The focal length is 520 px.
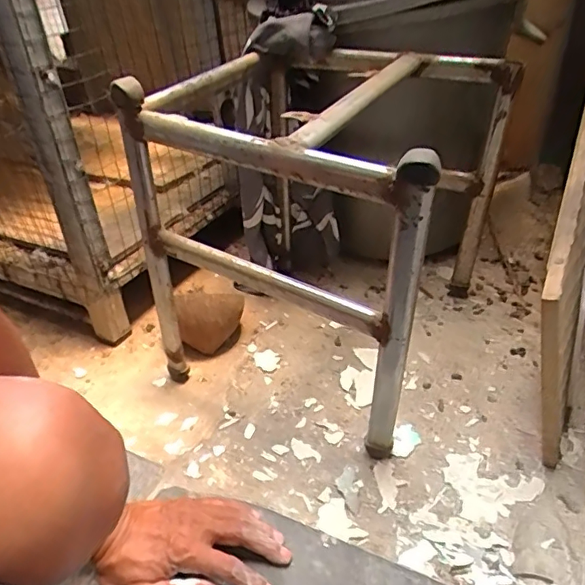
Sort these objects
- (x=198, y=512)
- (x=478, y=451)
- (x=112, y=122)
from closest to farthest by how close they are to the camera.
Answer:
(x=198, y=512)
(x=478, y=451)
(x=112, y=122)

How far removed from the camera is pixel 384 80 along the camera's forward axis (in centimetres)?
52.5

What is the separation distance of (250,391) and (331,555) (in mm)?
257

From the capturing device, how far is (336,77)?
2.207ft

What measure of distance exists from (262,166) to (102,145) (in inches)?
35.83

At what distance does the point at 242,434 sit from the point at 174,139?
33.3 centimetres

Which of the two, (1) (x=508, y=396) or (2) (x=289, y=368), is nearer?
(1) (x=508, y=396)

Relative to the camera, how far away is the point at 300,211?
811 mm

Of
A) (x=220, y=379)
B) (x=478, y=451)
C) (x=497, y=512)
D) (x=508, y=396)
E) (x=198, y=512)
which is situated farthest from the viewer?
(x=220, y=379)

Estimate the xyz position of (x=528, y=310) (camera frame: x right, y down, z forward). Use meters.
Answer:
(0.334, 0.025, 0.735)

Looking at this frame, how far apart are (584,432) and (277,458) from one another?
324 millimetres

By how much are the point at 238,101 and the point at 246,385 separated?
1.199ft

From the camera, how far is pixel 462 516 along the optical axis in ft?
1.587

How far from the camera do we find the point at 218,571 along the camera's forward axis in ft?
1.312

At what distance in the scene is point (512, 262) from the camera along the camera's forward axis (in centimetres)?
83.3

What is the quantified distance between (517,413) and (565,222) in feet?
0.771

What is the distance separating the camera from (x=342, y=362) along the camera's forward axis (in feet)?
2.228

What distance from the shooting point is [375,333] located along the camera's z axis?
0.451m

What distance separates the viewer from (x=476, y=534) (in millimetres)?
466

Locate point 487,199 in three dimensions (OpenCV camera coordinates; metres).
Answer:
(0.251, -0.120, 0.671)

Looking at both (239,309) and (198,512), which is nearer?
(198,512)

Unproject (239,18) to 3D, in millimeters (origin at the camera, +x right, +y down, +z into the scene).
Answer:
(-85, -438, 831)

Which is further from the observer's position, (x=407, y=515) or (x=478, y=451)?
(x=478, y=451)
